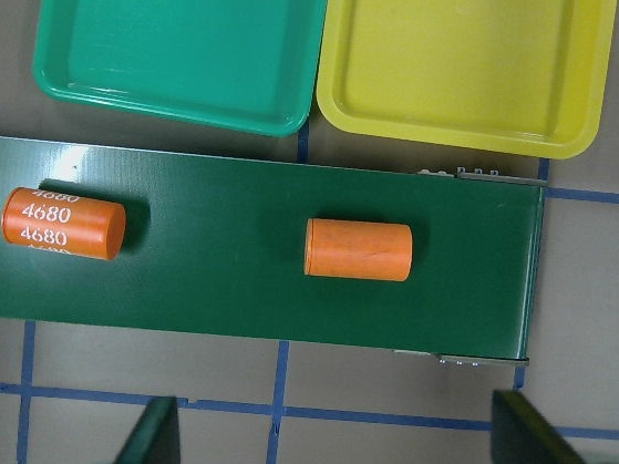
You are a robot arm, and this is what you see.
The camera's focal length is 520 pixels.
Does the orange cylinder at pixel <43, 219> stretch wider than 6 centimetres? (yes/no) No.
